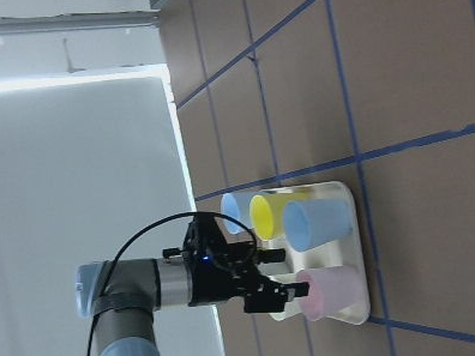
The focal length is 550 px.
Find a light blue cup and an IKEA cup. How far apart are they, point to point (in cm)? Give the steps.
Light blue cup: at (316, 222), depth ≈ 78.6 cm
IKEA cup: at (336, 288), depth ≈ 81.6 cm
Difference in the image plane ≈ 10.3 cm
Depth difference = 81.6 - 78.6 = 3.0 cm
Straight-line distance = √(difference in the image plane² + depth difference²) = √(10.3² + 3.0²) = 10.7 cm
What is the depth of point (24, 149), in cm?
216.7
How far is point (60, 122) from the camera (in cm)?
221.9
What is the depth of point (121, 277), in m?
0.73
